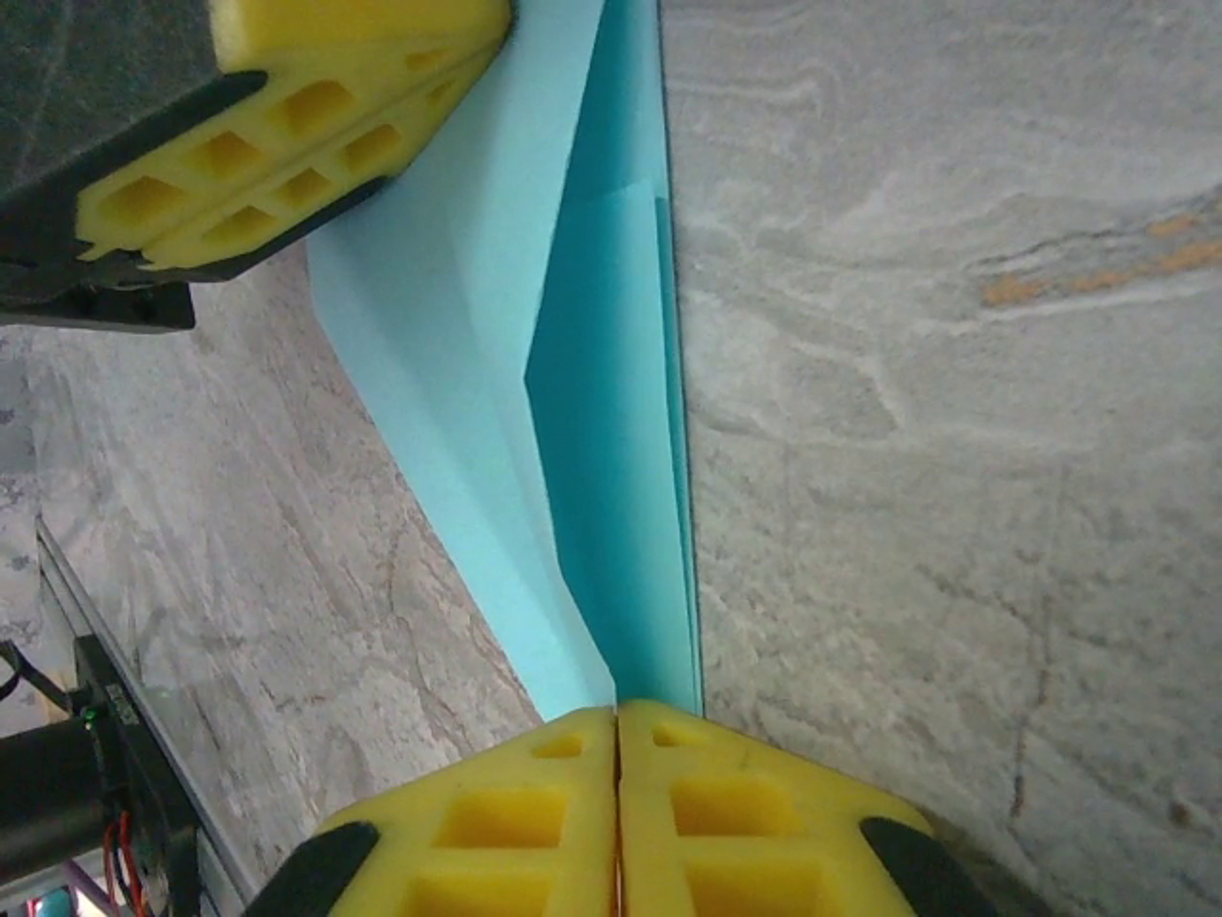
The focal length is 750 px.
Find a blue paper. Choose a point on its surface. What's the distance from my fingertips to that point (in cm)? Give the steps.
Where the fingertips would meet: at (622, 741), depth ~ 9.3 cm
Blue paper: at (531, 428), depth ~ 10.2 cm
Forward = object depth - fingertip depth = 10.2 - 9.3 = 0.9 cm
Right of the fingertips ~ -1.2 cm
Down from the fingertips ~ -4.0 cm
Total distance = sqrt(forward**2 + right**2 + down**2) = sqrt(0.9**2 + (-1.2)**2 + (-4.0)**2) = 4.3 cm
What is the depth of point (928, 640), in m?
0.068
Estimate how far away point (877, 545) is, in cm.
7.1
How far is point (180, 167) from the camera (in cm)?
8.6
